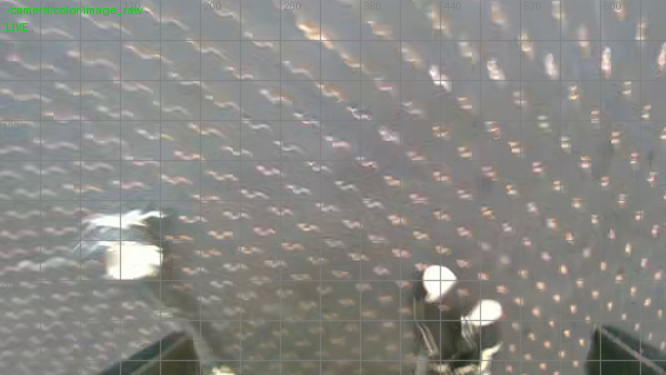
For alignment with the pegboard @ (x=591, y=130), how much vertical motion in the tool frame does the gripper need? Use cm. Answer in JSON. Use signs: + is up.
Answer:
{"up_cm": 1.8}
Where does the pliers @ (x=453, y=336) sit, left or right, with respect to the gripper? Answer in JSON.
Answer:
{"value": "right"}
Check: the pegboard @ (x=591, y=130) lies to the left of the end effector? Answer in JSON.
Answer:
{"value": false}
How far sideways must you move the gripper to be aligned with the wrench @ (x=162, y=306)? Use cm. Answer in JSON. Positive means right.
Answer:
{"right_cm": -15.9}
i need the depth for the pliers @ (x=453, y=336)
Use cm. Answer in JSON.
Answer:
{"value_cm": 28.8}
